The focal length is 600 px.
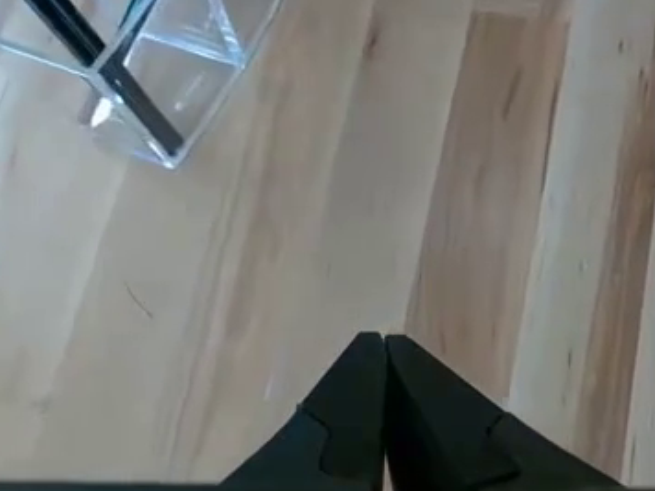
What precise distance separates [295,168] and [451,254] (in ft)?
0.248

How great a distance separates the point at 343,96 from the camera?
0.867 ft

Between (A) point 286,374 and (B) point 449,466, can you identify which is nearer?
(B) point 449,466

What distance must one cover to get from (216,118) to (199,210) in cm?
4.3

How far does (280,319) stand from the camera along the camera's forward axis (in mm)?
239

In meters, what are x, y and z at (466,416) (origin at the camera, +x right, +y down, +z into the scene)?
(0.017, 0.021, 0.073)

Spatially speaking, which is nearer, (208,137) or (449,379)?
(449,379)

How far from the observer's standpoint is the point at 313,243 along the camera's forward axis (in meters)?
0.247

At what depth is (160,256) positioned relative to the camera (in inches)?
9.95

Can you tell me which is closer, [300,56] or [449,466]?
[449,466]

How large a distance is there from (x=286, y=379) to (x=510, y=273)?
3.85 inches

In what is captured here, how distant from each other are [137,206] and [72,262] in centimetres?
3.6

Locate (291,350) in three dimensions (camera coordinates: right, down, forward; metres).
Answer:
(-0.014, 0.042, 0.236)

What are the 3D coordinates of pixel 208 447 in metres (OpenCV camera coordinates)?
(-0.046, 0.078, 0.228)

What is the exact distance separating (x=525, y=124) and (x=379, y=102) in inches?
2.46

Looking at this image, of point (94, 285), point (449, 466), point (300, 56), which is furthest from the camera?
point (300, 56)

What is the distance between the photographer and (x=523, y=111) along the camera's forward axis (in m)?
0.253

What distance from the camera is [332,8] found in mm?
278

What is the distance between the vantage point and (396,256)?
0.793ft

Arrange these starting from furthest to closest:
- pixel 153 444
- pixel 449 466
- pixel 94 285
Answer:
pixel 94 285 → pixel 153 444 → pixel 449 466

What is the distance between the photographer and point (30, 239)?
26.1 centimetres

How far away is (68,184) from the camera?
0.267m

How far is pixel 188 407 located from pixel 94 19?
19.1cm
